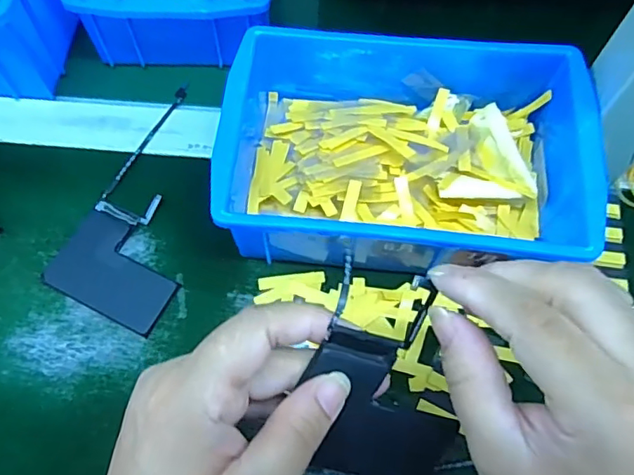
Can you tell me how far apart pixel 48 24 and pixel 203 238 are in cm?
18.7

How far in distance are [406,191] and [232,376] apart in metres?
0.182

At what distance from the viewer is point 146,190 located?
34.5cm

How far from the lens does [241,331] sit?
180 millimetres

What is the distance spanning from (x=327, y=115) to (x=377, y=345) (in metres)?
0.190

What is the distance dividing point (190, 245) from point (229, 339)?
0.548 feet

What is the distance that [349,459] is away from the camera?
0.278 metres

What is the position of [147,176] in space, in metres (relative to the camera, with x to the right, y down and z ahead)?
(-0.111, -0.040, 0.349)

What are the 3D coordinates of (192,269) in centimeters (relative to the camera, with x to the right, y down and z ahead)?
(-7.7, 1.9, 32.7)

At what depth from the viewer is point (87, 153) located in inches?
14.09

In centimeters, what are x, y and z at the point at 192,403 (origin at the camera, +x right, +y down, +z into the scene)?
(-3.9, 5.3, 16.8)

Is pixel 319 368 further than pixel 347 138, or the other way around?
pixel 347 138

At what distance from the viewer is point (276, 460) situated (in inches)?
6.92

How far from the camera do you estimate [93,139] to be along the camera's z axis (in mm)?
366

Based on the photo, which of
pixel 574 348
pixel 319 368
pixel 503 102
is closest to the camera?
pixel 574 348

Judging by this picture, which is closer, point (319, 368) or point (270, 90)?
point (319, 368)

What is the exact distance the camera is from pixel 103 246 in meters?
0.327

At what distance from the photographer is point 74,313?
0.313 meters

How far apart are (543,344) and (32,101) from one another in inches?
14.57

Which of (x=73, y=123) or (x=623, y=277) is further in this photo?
(x=73, y=123)

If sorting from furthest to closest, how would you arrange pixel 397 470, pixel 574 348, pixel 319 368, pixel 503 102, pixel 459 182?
pixel 503 102 → pixel 459 182 → pixel 397 470 → pixel 319 368 → pixel 574 348

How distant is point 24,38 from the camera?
0.336 m
